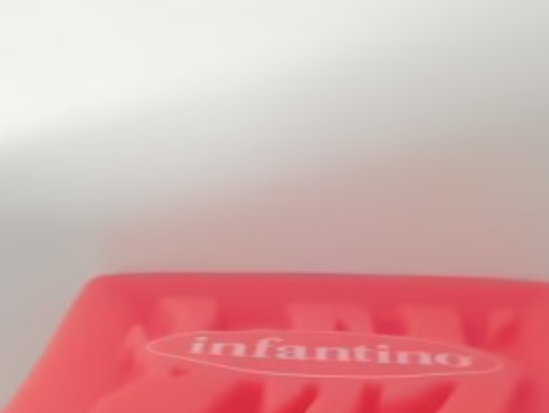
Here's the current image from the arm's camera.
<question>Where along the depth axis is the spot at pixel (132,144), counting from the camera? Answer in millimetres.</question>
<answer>roughly 113 millimetres</answer>
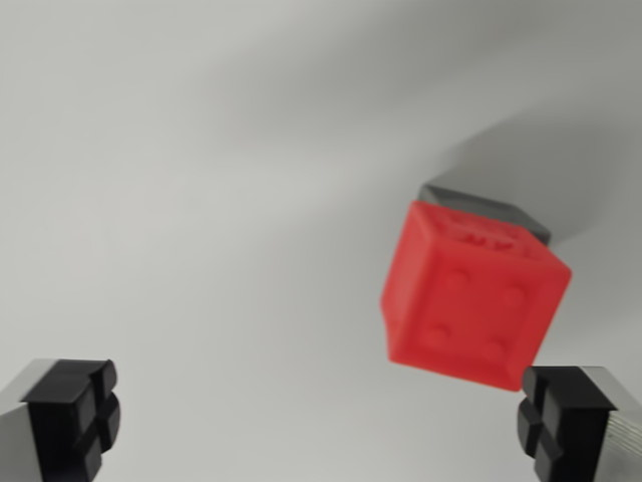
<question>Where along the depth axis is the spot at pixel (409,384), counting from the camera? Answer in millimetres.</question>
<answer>roughly 327 millimetres</answer>
